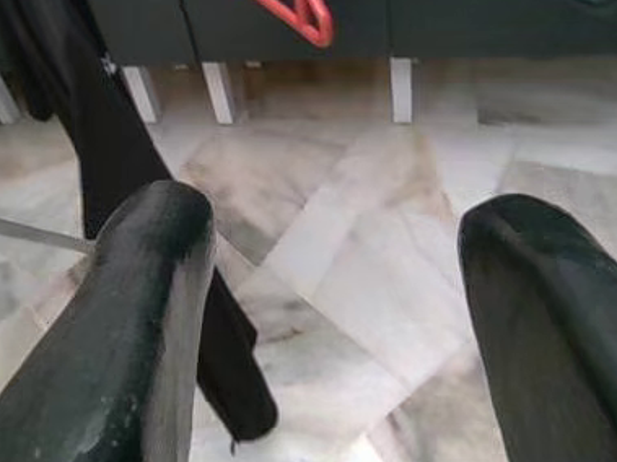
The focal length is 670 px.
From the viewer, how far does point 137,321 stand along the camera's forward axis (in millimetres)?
65

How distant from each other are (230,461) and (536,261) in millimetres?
899

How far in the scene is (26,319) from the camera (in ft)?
3.766

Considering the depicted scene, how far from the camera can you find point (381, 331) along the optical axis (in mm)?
1029

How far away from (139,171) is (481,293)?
0.458 m

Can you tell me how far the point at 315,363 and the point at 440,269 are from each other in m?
0.266

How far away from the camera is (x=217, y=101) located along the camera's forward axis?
1.445 meters

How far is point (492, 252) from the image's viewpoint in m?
0.093

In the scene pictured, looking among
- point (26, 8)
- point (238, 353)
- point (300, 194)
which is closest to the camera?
point (26, 8)

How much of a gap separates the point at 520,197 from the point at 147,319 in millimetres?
59

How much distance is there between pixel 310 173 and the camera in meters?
1.321

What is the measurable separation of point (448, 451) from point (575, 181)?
0.579m

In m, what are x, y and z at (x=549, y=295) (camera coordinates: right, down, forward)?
(0.027, 0.007, 0.075)

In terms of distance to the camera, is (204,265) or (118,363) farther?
(204,265)

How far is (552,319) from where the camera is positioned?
0.073 meters

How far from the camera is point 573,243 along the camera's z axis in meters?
0.083

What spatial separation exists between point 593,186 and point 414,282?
1.268 ft

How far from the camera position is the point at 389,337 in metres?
1.017

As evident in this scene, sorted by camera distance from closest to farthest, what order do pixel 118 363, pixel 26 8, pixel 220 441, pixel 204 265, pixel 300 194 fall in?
pixel 118 363, pixel 204 265, pixel 26 8, pixel 220 441, pixel 300 194

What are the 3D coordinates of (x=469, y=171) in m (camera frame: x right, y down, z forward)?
(0.306, -0.114, 1.259)

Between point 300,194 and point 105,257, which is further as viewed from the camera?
point 300,194

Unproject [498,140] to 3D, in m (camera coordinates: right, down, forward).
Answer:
(0.378, -0.181, 1.314)
